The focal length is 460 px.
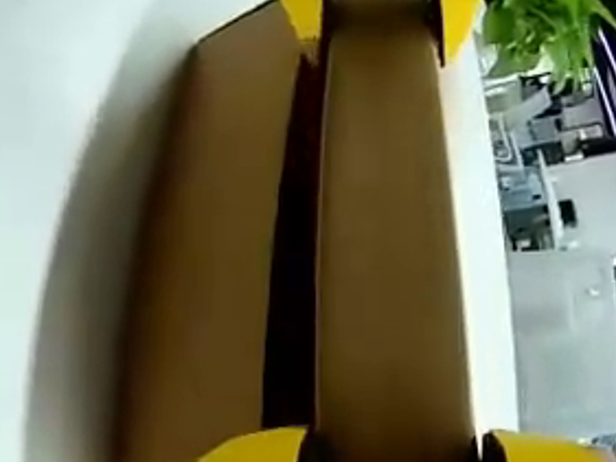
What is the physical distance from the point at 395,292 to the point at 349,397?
0.098ft

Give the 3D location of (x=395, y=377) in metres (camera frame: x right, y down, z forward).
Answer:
(0.021, 0.037, 0.109)

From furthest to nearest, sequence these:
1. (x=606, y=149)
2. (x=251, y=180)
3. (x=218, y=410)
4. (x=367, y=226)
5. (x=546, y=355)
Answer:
1. (x=606, y=149)
2. (x=546, y=355)
3. (x=251, y=180)
4. (x=218, y=410)
5. (x=367, y=226)

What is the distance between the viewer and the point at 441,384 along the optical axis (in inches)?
4.18

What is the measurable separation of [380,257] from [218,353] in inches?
3.22

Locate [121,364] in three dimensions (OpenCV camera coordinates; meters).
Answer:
(-0.088, 0.061, 0.196)

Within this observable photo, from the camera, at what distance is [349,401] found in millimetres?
109

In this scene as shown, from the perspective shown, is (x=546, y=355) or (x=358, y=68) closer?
(x=358, y=68)

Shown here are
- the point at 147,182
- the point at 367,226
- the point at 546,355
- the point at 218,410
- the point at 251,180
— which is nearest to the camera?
the point at 367,226

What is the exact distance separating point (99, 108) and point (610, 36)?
592.0 centimetres

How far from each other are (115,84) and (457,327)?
0.20 metres

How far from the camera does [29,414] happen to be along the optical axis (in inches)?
5.98

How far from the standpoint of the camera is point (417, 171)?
0.437ft

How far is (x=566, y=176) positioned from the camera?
4.55 metres

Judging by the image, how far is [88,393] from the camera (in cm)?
17.8

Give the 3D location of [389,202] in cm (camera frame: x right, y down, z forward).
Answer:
(2.3, -0.8, 13.0)

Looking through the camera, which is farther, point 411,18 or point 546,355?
point 546,355

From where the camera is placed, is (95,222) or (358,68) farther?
(95,222)

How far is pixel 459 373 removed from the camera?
107mm

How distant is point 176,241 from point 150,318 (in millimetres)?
38

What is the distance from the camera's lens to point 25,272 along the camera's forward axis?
0.17 meters

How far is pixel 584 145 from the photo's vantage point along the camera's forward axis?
4546 millimetres

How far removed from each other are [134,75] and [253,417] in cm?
18.5
